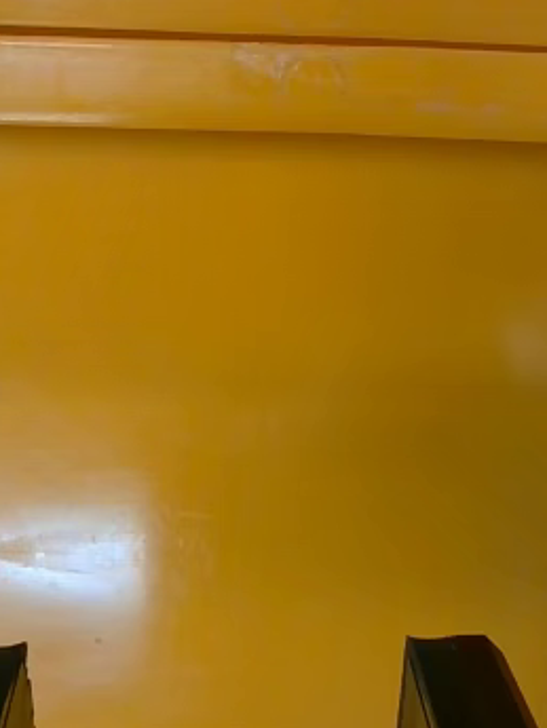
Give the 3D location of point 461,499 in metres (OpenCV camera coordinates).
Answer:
(0.054, 0.038, 0.248)

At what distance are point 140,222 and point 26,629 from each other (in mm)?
138

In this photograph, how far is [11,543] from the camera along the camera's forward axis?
0.25 metres

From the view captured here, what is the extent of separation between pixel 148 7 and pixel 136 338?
108 millimetres

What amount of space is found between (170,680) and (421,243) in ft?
0.53

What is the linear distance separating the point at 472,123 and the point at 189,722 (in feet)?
0.72

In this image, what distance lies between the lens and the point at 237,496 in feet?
0.80

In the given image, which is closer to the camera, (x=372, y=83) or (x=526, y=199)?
(x=372, y=83)

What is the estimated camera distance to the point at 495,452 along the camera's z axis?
242 millimetres

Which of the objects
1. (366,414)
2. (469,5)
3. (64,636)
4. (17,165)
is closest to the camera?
(469,5)

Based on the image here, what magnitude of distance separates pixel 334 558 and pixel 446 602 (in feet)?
0.13

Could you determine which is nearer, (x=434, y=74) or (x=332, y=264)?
(x=434, y=74)

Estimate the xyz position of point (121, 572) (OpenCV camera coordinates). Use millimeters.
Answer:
(-46, 62, 255)

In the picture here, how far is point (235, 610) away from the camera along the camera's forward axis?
0.26m

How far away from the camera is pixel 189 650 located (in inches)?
10.58

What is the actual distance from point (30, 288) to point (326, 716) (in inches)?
6.70

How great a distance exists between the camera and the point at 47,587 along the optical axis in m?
0.26

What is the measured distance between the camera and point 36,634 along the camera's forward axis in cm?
26.4

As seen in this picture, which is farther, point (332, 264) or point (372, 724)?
point (372, 724)

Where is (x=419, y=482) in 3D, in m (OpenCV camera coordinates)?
(0.041, 0.033, 0.245)

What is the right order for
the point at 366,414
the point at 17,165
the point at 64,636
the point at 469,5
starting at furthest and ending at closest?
the point at 64,636 > the point at 366,414 > the point at 17,165 > the point at 469,5

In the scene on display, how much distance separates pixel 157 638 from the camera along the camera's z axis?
26.6cm

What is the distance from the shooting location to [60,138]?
0.650ft
